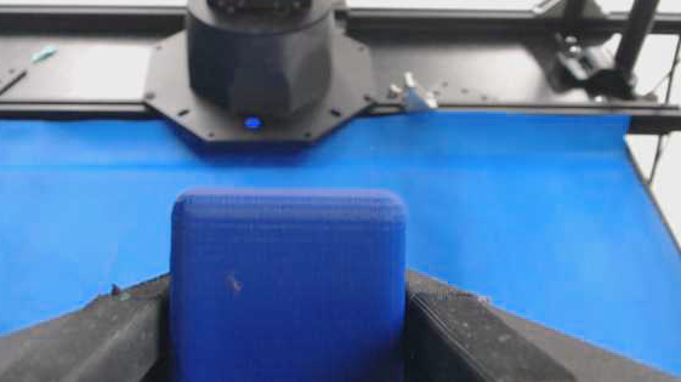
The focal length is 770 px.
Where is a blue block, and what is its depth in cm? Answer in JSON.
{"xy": [289, 302], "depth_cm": 13.8}
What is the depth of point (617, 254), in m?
0.558
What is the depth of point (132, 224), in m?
0.565
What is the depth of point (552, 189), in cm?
60.5
